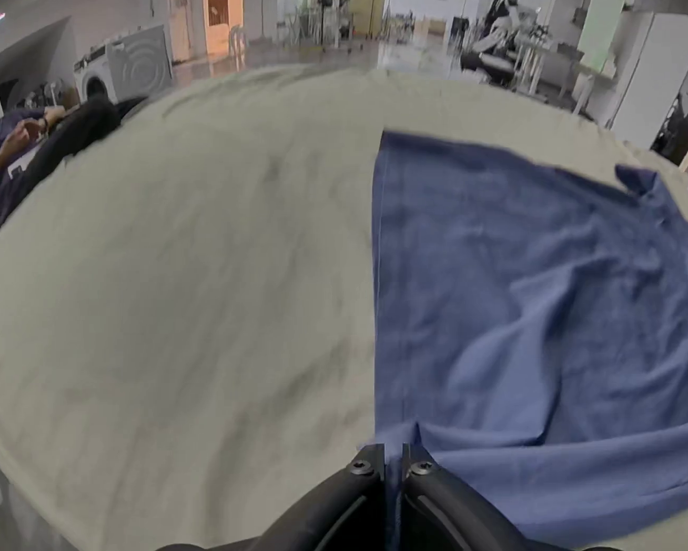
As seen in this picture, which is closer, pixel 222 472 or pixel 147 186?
pixel 222 472

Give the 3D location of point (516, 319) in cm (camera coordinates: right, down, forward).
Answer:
(11.8, 2.8, 18.1)

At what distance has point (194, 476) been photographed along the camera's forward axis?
0.13 metres

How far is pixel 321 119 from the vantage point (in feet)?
1.46

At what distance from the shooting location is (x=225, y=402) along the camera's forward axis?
0.16m

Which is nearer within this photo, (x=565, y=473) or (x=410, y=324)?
(x=565, y=473)

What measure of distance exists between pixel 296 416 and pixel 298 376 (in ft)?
0.08

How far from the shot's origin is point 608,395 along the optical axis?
0.450ft

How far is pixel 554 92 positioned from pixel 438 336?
18.009 ft

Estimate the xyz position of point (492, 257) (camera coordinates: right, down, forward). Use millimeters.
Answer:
(119, -17, 223)

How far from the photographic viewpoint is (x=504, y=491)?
4.08 inches

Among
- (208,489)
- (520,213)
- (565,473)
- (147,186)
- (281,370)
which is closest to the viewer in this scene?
(565,473)

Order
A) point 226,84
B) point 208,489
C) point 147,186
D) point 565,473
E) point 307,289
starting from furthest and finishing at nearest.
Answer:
point 226,84, point 147,186, point 307,289, point 208,489, point 565,473

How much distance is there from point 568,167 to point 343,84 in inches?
20.14

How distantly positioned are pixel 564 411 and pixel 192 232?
1.076ft

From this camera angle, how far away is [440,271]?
0.21m

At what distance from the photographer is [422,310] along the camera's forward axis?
19.0 cm

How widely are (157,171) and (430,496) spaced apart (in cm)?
46.6

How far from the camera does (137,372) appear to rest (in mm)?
169

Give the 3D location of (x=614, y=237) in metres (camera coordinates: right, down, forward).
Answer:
(0.315, -0.059, 0.255)

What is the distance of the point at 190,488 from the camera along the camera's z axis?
0.12 m

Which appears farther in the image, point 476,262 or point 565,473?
point 476,262

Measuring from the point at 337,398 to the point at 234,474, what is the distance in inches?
2.83
